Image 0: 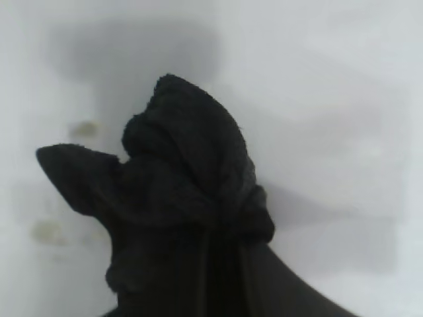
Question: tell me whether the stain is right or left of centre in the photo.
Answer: Left

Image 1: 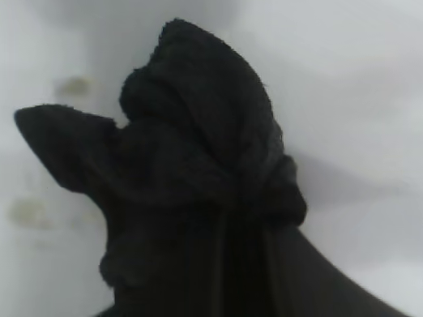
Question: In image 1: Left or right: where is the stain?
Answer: Left

